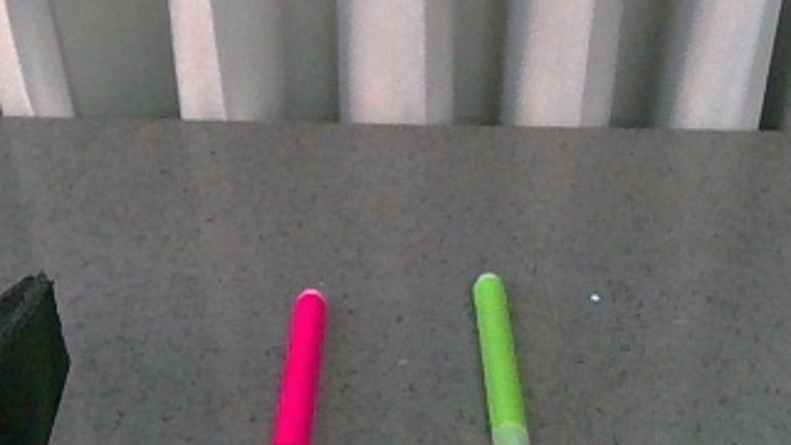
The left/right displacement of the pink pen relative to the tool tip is 1.5 inches left.
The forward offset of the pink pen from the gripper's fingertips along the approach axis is 10.1 inches.
